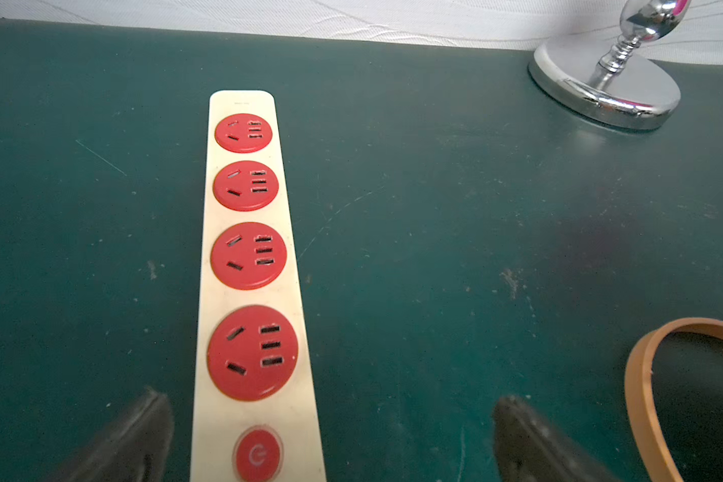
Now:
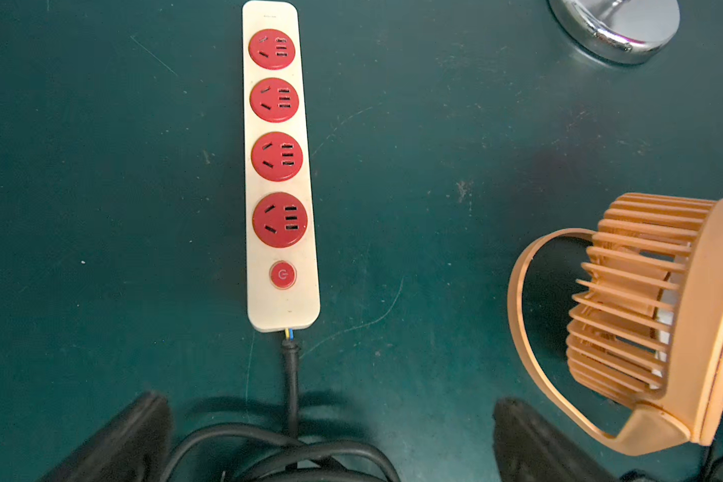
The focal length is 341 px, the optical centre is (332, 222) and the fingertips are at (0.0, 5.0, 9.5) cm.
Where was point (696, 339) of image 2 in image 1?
out of view
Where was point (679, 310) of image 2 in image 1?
out of view
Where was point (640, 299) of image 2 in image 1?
out of view
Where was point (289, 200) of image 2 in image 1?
[267, 316]
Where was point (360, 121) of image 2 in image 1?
[360, 209]
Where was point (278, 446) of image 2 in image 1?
out of view
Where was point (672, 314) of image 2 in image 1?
out of view
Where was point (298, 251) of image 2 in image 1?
[285, 403]
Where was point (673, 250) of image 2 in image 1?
out of view
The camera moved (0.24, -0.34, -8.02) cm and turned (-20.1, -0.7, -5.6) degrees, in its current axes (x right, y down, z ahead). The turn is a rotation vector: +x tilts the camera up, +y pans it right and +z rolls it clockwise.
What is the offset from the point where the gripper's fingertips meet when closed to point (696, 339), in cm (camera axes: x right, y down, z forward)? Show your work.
Match in image 1: out of view, so can't triangulate
Estimated depth ≈ 15.7 cm
Right of the camera ≈ 16.8 cm
Down from the camera ≈ 5.1 cm
From the fingertips = (right, down, depth) - fingertips = (16.8, 5.1, 15.7) - (0.0, 5.0, 9.5) = (16.8, 0.1, 6.2) cm
Is that point where the fingertips would close? no
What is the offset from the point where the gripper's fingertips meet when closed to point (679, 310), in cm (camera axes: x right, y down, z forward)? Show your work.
Match in image 1: out of view, so can't triangulate
Estimated depth ≈ 16.3 cm
Right of the camera ≈ 16.7 cm
Down from the camera ≈ 4.0 cm
From the fingertips = (right, down, depth) - fingertips = (16.7, 4.0, 16.3) - (0.0, 5.0, 9.5) = (16.7, -1.0, 6.8) cm
Is that point where the fingertips would close? no
